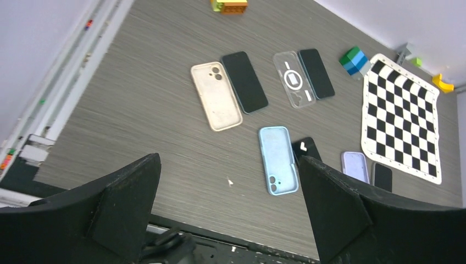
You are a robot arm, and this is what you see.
<question>In the real world, how long is the blue case at pixel <274, 135>?
A. 8.8 centimetres
B. 15.4 centimetres</question>
<answer>B</answer>
<question>In the real world, how long is the cream phone case at pixel <216, 92>?
A. 4.9 centimetres
B. 15.1 centimetres
C. 2.8 centimetres
D. 8.6 centimetres</question>
<answer>B</answer>
<question>How wide does the cream phone case at pixel <216, 92> measure?
A. 4.2 centimetres
B. 24.7 centimetres
C. 7.6 centimetres
D. 13.7 centimetres</question>
<answer>C</answer>
